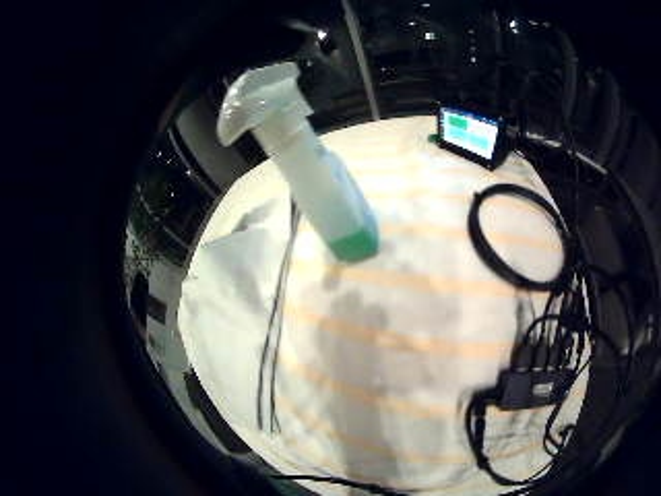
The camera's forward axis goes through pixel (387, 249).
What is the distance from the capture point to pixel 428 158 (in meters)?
0.28

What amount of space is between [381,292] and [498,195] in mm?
219

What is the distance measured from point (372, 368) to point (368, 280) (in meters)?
0.10

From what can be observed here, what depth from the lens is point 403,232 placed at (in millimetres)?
211

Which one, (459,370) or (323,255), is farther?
(323,255)

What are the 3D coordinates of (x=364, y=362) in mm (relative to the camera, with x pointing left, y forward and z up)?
(23, 143, -112)

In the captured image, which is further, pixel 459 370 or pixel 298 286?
pixel 298 286

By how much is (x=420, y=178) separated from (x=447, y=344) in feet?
0.76

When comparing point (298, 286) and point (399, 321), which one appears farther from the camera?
point (298, 286)

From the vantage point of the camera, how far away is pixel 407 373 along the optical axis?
0.13m

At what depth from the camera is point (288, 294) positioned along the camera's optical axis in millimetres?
199

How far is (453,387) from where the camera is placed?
0.12 meters

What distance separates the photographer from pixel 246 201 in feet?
1.11

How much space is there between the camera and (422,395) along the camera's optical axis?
0.12 metres

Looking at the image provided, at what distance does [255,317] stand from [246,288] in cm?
5.3

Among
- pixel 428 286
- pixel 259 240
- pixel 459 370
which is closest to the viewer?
pixel 459 370

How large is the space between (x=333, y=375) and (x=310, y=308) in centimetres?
8.3

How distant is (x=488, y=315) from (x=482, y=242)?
7.7cm

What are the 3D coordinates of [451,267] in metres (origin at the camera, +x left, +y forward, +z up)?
(-0.070, 0.178, -0.019)

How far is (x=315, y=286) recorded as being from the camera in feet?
0.65

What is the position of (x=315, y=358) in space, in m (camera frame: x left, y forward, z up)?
(0.082, 0.154, -0.122)

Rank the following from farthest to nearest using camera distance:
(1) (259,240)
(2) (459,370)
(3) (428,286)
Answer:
1. (1) (259,240)
2. (3) (428,286)
3. (2) (459,370)

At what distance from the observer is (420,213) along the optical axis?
220 mm
